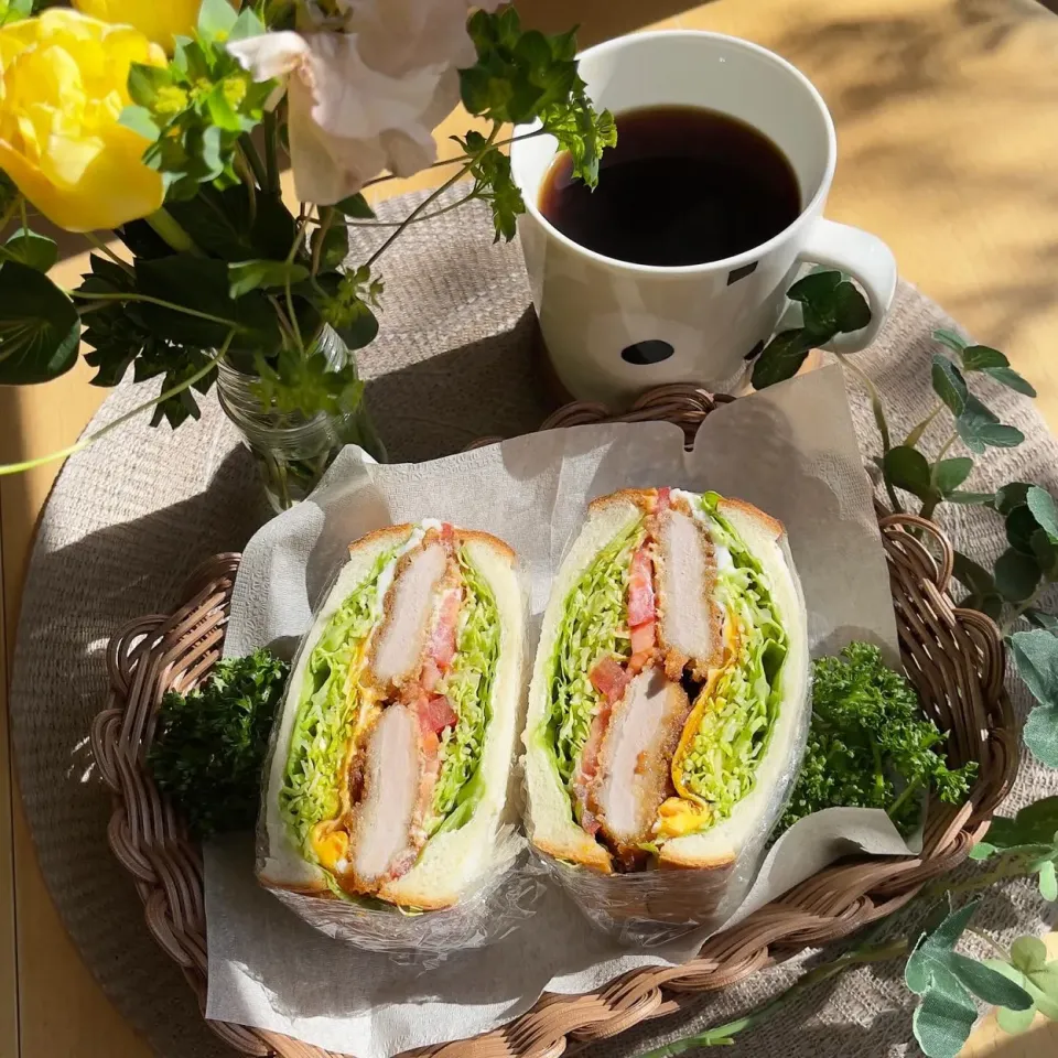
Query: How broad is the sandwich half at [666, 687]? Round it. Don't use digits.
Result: eight centimetres
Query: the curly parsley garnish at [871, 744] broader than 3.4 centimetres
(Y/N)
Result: Y
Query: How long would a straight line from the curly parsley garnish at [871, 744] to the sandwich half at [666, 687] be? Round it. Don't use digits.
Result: six centimetres
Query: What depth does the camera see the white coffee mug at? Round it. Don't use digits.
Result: forty-five centimetres
